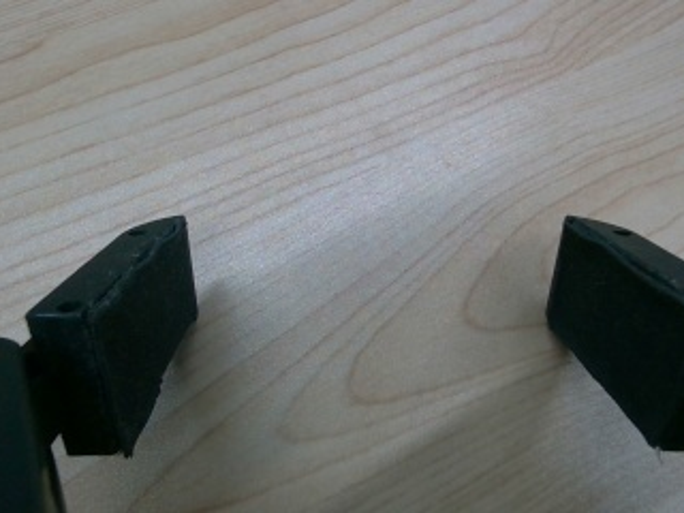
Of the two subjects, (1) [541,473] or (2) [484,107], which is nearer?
(1) [541,473]

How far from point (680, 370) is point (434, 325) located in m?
0.046

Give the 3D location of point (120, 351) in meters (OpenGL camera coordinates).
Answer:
(-0.031, -0.013, -0.065)

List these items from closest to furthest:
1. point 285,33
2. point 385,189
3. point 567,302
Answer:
point 567,302, point 385,189, point 285,33

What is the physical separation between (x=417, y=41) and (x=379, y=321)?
86mm

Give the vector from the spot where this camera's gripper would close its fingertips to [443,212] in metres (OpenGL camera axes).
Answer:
(0.020, 0.006, -0.005)

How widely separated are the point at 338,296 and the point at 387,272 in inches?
0.49

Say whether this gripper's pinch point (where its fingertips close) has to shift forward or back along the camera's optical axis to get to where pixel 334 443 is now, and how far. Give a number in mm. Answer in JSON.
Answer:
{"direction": "back", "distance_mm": 17}

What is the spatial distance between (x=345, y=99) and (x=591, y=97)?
69 mm

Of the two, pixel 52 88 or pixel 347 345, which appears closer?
pixel 347 345

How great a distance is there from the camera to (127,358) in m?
0.067

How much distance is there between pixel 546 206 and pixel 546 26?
2.52 inches

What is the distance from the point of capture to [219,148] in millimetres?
119

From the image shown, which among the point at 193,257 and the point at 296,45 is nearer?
the point at 193,257

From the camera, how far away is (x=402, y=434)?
91 mm

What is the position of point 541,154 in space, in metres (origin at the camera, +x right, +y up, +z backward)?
(0.052, 0.026, -0.120)

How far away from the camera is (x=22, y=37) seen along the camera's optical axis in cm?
13.5

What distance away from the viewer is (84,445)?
64 mm

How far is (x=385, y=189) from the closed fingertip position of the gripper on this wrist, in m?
0.015

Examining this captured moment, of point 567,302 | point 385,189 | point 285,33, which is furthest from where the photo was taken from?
point 285,33

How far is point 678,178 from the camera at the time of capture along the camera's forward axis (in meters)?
0.118

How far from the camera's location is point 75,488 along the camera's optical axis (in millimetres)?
86

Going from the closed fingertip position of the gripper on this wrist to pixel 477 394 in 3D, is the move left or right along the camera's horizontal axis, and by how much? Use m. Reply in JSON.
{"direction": "right", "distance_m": 0.023}

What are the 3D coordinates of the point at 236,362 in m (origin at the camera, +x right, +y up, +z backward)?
(-0.022, -0.022, -0.097)

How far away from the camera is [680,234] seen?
4.38 inches

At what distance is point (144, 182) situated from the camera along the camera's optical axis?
11.4cm

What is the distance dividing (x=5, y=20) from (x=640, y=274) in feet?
0.578
